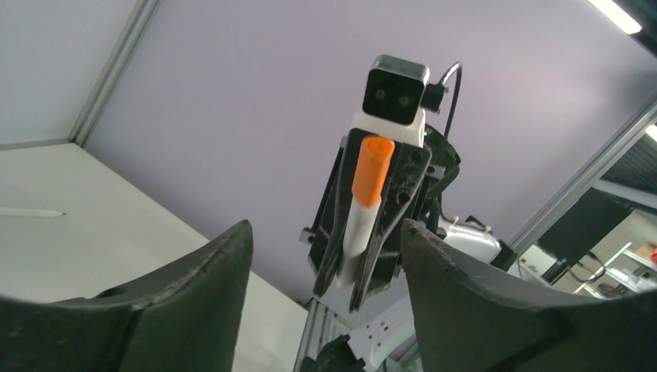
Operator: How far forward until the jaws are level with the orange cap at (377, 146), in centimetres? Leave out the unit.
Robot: 1.1
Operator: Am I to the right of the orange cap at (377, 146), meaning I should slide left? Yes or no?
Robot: No.
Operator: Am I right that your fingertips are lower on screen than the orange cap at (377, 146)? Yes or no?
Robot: Yes.
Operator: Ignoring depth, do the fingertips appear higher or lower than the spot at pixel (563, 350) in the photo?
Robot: Higher.
